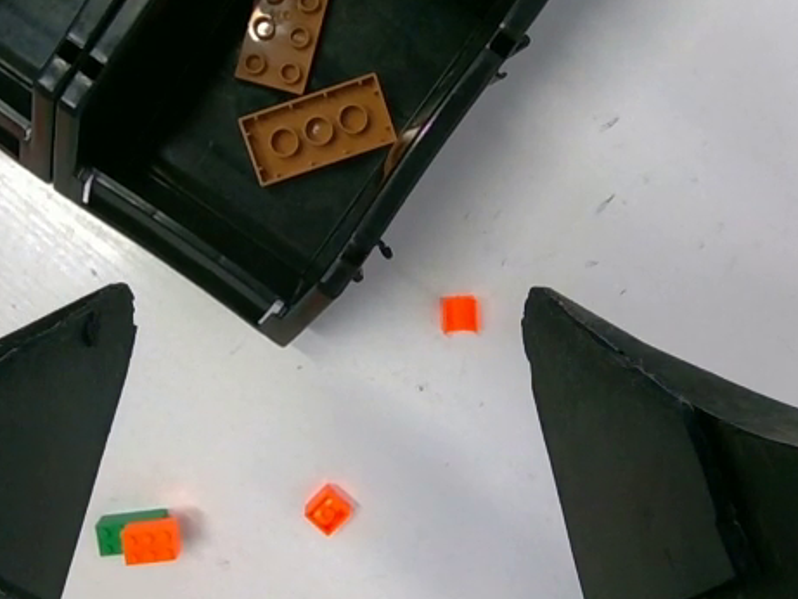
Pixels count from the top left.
TCP to the small orange lego seen at (329, 509) along tool axis - 1.7cm.
lateral correction for the small orange brick seen at (149, 541) - Left.
the small orange brick seen at (149, 541) depth (from camera) - 30.9cm.
